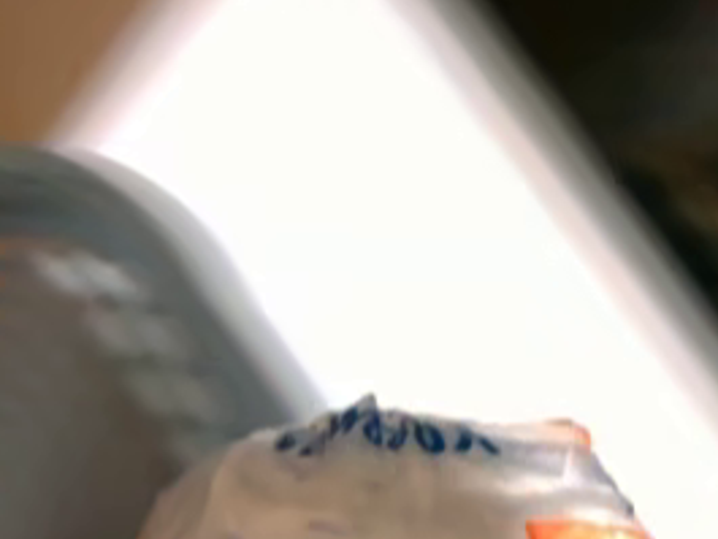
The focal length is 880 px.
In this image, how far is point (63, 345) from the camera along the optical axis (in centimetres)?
42.1

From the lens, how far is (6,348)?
435 mm

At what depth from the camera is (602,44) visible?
1.594 meters

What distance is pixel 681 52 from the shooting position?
155.1 centimetres
